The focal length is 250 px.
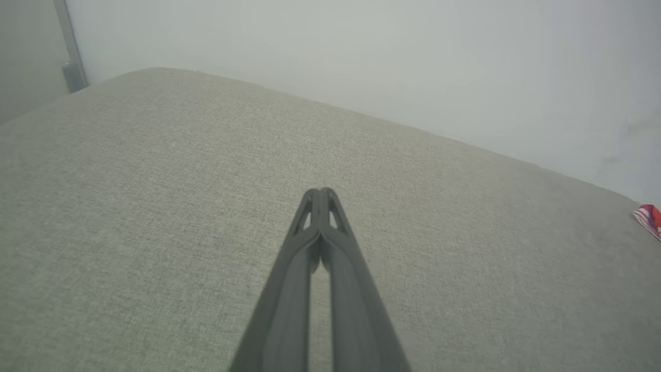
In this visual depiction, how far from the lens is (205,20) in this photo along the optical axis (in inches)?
22.51

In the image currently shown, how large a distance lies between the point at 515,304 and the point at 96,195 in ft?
1.22

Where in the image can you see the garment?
(649, 217)

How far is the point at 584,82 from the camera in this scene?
0.56m

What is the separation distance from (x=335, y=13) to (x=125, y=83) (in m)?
0.42

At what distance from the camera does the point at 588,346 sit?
0.20m

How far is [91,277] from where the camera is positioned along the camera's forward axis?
157mm

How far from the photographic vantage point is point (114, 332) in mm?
141

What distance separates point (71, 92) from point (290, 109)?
0.71m

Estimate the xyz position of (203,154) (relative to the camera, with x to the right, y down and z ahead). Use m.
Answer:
(-0.134, -0.024, 0.264)

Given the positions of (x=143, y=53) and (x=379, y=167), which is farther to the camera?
(x=143, y=53)

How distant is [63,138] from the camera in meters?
0.24

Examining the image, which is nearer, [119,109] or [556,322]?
[556,322]

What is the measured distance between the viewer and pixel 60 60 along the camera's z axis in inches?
23.84

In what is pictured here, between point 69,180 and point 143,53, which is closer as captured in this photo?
point 69,180

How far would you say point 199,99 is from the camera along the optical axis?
0.36 m

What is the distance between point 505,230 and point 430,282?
5.35 inches

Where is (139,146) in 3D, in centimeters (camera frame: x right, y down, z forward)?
(-19.7, -3.2, 25.4)
